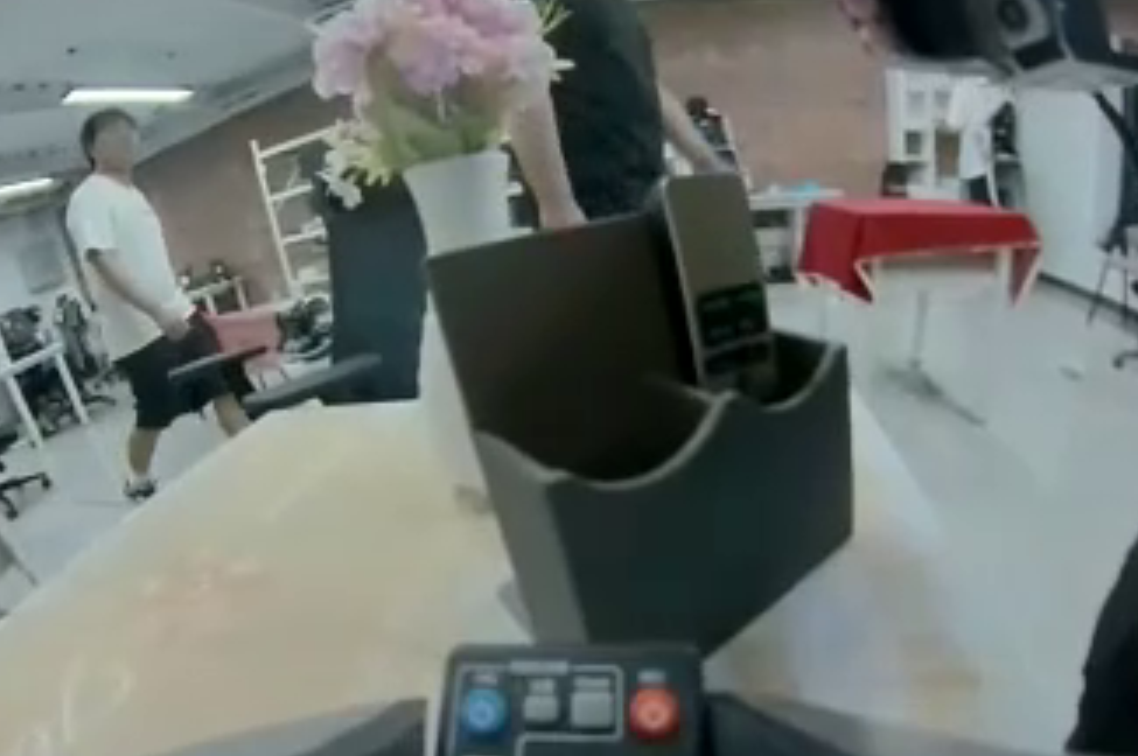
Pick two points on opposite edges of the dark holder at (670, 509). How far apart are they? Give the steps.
True size ≈ 17.3 cm
Edges: (608, 223), (727, 637)
Apparent size = sqrt((727 - 608)^2 + (637 - 223)^2) = 431 px
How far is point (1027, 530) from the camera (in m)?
1.257
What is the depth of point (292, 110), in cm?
425.8
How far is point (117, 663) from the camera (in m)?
0.235
